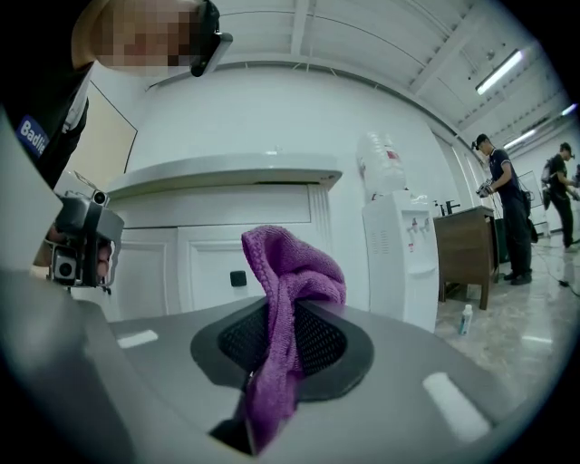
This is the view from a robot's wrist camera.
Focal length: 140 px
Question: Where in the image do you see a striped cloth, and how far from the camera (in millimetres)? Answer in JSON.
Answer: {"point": null, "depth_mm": null}

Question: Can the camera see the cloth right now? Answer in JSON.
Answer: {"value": true}

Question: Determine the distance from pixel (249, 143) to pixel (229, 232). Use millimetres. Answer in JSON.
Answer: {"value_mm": 824}

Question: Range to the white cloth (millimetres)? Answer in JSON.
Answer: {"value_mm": null}

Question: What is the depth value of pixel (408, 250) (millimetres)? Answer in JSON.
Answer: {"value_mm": 526}

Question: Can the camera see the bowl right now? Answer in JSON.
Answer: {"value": false}

